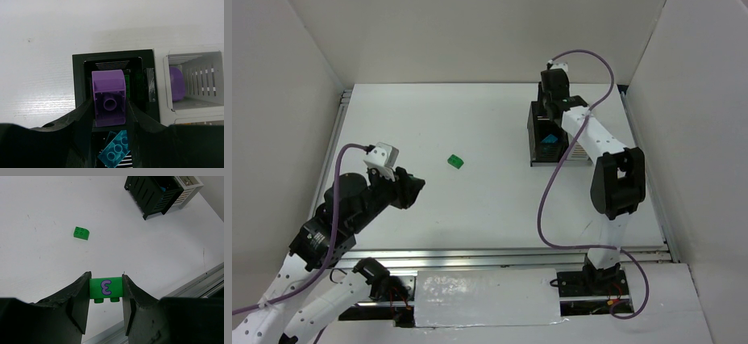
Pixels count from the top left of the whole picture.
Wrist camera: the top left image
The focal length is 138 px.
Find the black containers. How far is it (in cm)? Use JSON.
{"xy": [79, 84], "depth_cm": 17.7}
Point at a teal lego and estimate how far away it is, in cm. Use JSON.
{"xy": [117, 151], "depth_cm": 21.4}
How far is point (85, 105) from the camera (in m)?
0.114
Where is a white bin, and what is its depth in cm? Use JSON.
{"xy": [164, 87], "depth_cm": 18.0}
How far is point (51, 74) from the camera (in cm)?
30.4
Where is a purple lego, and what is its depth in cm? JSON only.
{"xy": [109, 99], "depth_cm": 15.2}
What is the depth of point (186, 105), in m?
0.205
